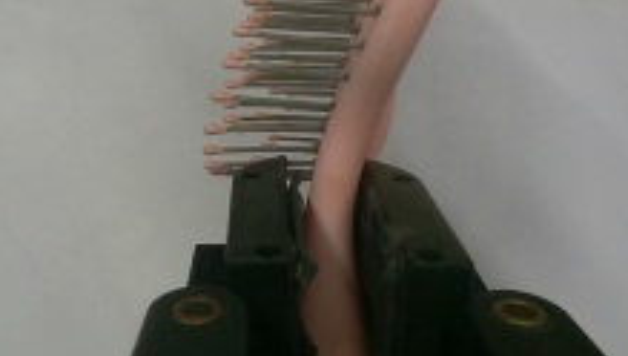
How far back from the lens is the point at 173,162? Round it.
The point at 173,162 sits about 0.21 m away.
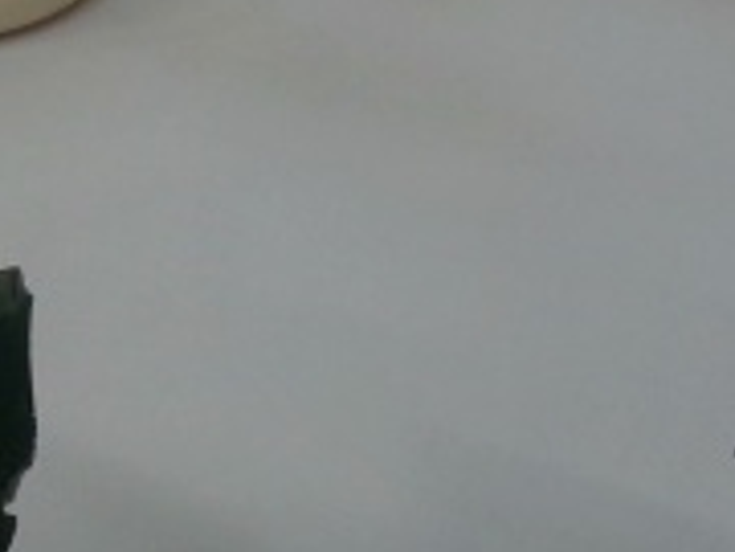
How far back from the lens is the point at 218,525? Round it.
The point at 218,525 sits about 0.17 m away.
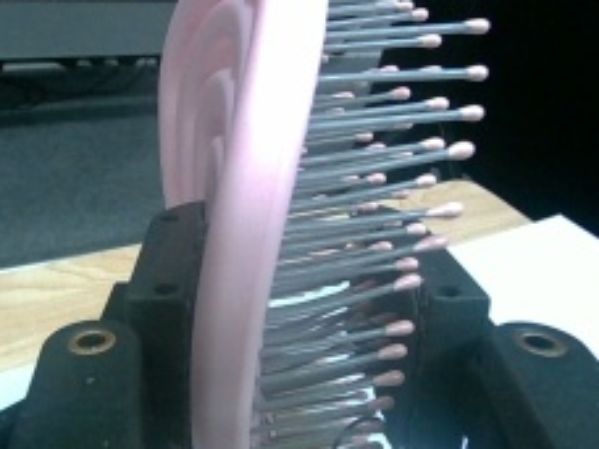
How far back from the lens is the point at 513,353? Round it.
The point at 513,353 sits about 0.07 m away.
